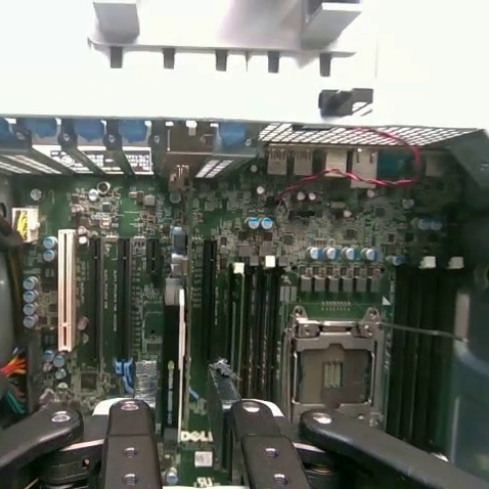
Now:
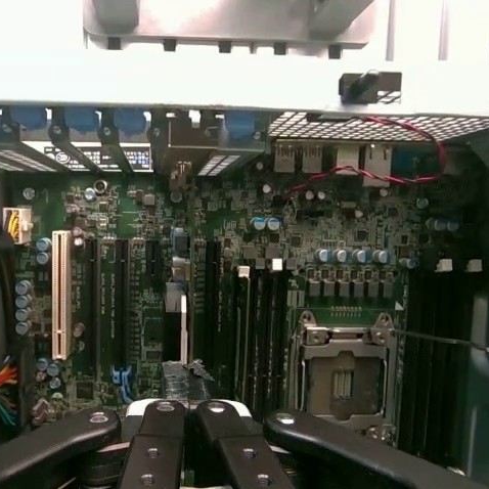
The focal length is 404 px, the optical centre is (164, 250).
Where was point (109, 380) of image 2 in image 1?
[112, 370]
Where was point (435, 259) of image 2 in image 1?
[419, 256]
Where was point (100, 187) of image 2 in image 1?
[103, 189]
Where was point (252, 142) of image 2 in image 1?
[243, 148]
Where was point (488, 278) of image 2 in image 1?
[469, 275]
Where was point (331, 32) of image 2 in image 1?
[322, 42]
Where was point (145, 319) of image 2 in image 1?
[146, 313]
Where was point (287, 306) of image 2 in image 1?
[280, 301]
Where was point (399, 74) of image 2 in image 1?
[371, 90]
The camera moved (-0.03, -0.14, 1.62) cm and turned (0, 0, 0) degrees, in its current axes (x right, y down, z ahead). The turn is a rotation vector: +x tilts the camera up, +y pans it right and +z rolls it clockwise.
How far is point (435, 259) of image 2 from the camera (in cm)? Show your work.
In image 1: (419, 256)
Lens distortion: small
Corrected for the turn = (419, 256) rotated by (0, 0, 0) degrees = (419, 256)
Parallax in x = 419 - 435 = -16 px
Pixels from centre = 419 - 164 = 255 px
Depth = (focal length * move right - pixels from centre * move ahead) / parallax = (404 * (-0.03) - 255 * 1.62) / (-16) = (-12.12 - 413.1) / (-16) = -425.22 / (-16) = 26.6 cm
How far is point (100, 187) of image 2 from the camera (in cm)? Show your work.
In image 1: (103, 189)
Lens distortion: small
Corrected for the turn = (103, 189) rotated by (0, 0, 0) degrees = (103, 189)
Parallax in x = 103 - 100 = 3 px, too small to triangulate
Estimated depth ≈ 27.4 cm
